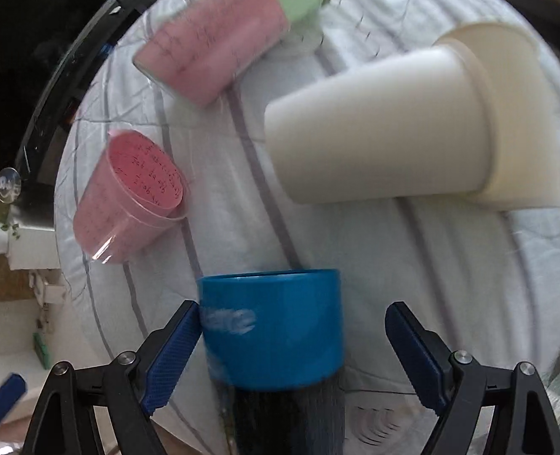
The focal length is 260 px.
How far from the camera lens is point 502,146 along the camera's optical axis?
0.208ft

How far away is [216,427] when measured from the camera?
14.3 cm

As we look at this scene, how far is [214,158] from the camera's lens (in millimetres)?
159

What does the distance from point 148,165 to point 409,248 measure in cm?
15.8

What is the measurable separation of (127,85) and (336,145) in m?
0.235

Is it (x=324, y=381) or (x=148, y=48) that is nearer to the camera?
(x=324, y=381)

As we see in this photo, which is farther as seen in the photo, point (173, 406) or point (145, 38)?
point (145, 38)

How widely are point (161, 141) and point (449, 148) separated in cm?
18.4

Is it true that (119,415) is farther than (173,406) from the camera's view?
No

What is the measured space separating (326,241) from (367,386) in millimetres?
86

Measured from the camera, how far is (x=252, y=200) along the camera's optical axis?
14.8 centimetres

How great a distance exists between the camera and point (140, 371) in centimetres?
6.5

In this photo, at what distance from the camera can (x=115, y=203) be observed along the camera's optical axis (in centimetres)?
11.6

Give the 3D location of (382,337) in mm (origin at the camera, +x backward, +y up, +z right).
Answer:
(-120, -58, 54)

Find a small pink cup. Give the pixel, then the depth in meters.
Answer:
[128,200], 0.114 meters

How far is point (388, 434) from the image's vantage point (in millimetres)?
111

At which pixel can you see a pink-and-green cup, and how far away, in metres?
(230, 32), 0.117 metres

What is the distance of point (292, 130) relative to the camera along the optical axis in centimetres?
9.4

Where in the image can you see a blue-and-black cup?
[280, 352]

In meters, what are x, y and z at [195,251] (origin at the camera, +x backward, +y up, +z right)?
(-0.157, -0.015, -0.053)

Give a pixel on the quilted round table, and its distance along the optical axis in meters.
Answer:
(444, 251), 0.116 meters
